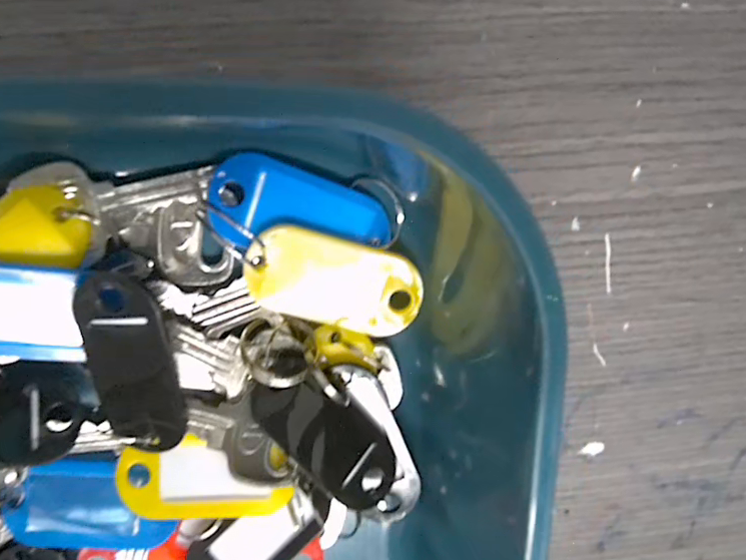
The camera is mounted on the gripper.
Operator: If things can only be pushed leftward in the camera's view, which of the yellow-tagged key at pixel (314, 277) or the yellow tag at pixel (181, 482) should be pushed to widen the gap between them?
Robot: The yellow tag
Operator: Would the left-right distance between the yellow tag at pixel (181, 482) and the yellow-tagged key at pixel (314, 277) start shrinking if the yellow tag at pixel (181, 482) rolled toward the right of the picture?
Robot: Yes
